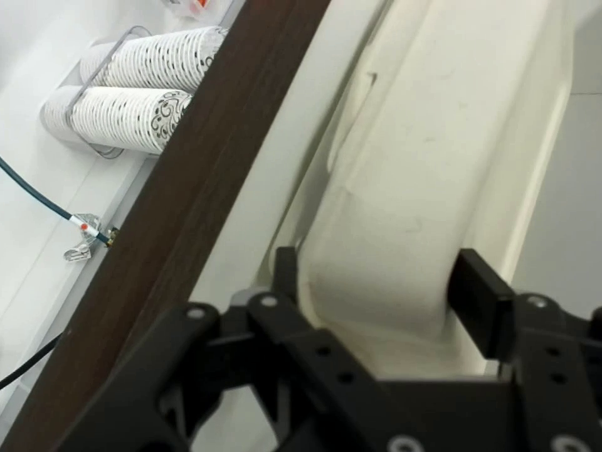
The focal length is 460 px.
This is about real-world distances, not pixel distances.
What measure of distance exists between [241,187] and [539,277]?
355 mm

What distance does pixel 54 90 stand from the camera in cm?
75.4

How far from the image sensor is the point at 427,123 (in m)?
0.16

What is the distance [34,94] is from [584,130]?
2.526 ft

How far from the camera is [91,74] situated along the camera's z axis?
2.495 ft

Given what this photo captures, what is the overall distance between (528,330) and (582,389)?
0.02 meters

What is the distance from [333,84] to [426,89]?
2.31 inches

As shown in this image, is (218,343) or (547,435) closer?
(547,435)

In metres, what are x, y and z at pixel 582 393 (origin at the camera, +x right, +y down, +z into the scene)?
(0.051, 0.030, 0.085)

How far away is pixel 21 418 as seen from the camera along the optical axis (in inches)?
6.82

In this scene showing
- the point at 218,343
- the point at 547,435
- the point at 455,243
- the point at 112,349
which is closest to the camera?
the point at 547,435

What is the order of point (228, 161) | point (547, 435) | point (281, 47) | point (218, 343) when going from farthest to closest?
point (281, 47) > point (228, 161) > point (218, 343) > point (547, 435)

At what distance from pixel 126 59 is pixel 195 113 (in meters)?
0.59

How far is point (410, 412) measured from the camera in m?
0.09

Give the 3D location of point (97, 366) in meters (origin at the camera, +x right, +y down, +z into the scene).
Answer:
(-0.076, 0.052, 0.169)

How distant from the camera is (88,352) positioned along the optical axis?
174 millimetres

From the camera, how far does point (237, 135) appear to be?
19.5 cm

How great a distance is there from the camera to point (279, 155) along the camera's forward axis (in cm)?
19.0

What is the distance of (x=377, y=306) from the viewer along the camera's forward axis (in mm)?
149

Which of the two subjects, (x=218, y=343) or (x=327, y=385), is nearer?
(x=327, y=385)

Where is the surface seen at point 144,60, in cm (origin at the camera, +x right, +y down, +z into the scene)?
(-24.0, -25.4, 69.9)

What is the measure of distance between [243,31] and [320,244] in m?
0.14

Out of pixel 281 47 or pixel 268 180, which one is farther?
pixel 281 47
